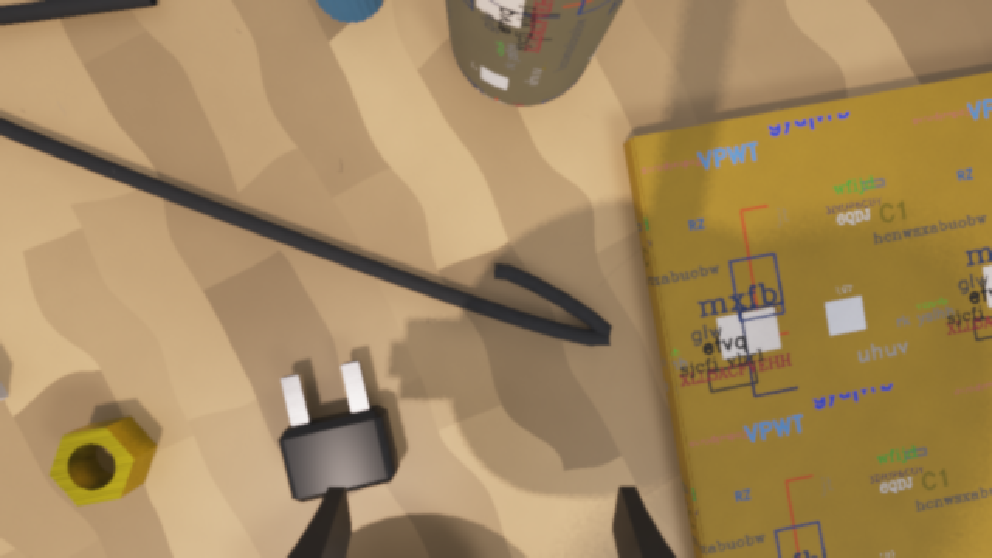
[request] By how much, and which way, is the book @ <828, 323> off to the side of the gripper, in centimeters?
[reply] Just about 12.7 cm right.
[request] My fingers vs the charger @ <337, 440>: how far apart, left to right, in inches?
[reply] Probably 2.0 in left.
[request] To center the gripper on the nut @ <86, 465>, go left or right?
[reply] Hmm, left.
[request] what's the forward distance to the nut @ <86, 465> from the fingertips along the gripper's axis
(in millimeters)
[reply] About 41 mm, forward only.
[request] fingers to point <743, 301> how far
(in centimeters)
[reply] I estimate 11.8 cm.
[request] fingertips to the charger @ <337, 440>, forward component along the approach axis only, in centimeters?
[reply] About 3.9 cm, forward only.
